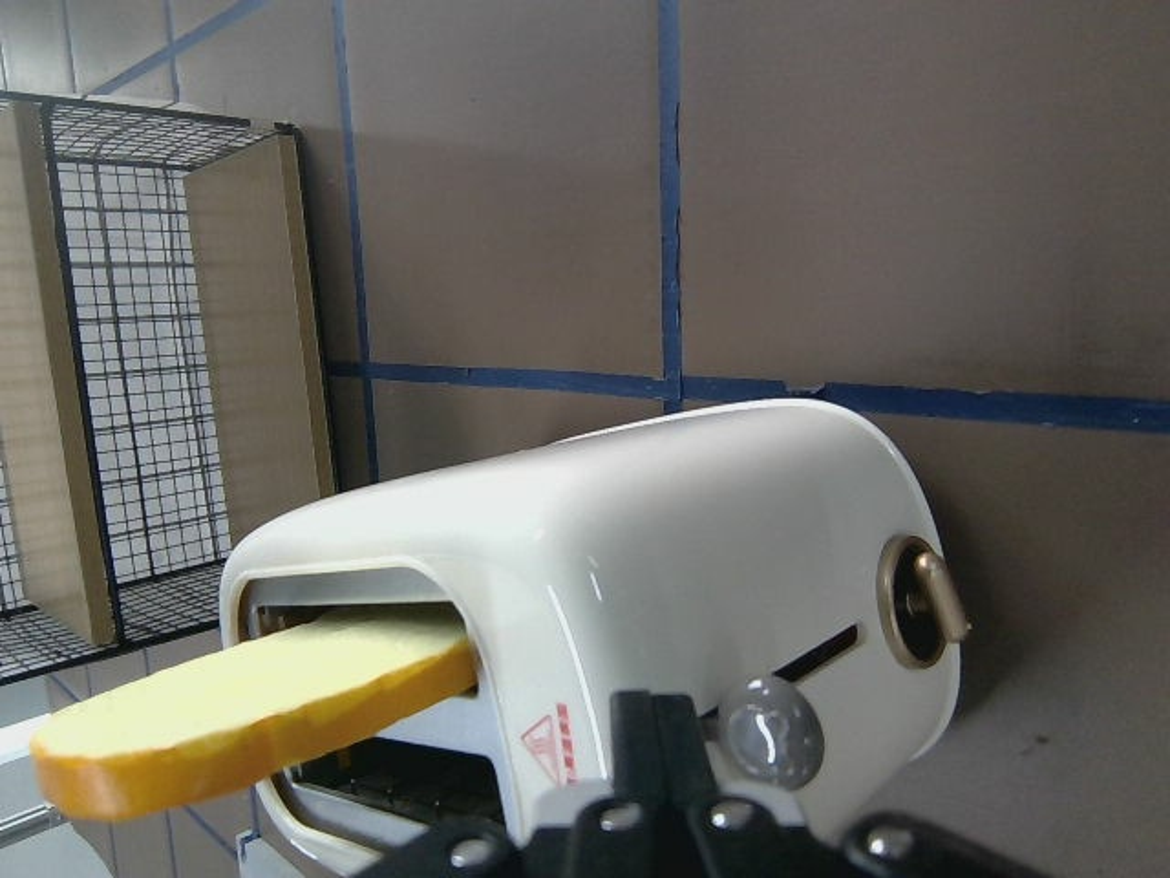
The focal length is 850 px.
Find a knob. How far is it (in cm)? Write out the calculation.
Pixel: (770, 728)
Opposite edges: (733, 693), (814, 774)
Apparent size = √((814 - 733)² + (774 - 693)²) = 115 px
Actual size ≈ 2.3 cm
Depth = focal length · actual size / apparent size = 850 · 2.3 / 115 = 17.0 cm
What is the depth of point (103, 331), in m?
0.69
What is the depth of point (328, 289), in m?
0.55
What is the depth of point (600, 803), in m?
0.12
